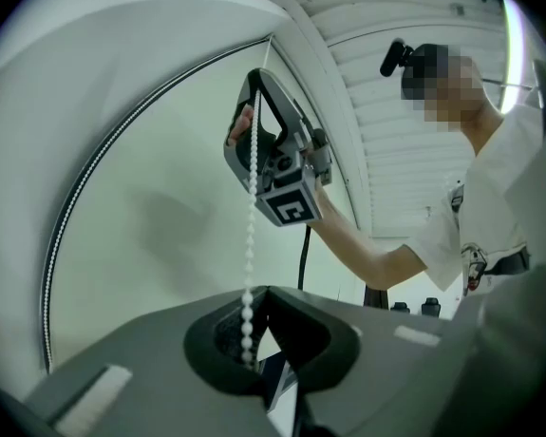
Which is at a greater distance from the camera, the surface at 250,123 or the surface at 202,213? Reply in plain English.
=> In terms of distance to the camera, between the surface at 250,123 and the surface at 202,213 the larger belongs to the surface at 202,213.
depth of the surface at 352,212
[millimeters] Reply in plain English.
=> The photo places the surface at 352,212 at a depth of 2112 mm.
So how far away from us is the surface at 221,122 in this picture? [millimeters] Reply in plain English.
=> The distance between the lens and the surface at 221,122 is 298 mm.
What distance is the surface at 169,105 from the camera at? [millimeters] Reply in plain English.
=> The distance from the camera to the surface at 169,105 is 195 mm.
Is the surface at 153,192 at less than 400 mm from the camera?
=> yes
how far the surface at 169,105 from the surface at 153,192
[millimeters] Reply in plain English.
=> From the surface at 169,105 to the surface at 153,192 it is 178 mm.
